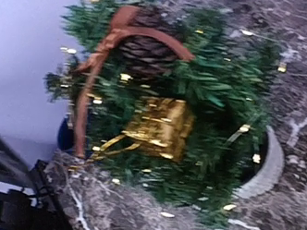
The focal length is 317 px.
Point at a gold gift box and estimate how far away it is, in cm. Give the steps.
Location: (153, 126)
Edges: (134, 116), (187, 135)
Size in pixels = sqrt((187 - 134)**2 + (135 - 116)**2) = 56 px
Real size ~ 3.5 cm
Distance = focal length * real size / size in pixels = 317 * 3.5 / 56 = 19.8 cm
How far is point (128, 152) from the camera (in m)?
0.218
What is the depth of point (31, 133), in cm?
70.5
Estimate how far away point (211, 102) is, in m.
0.204
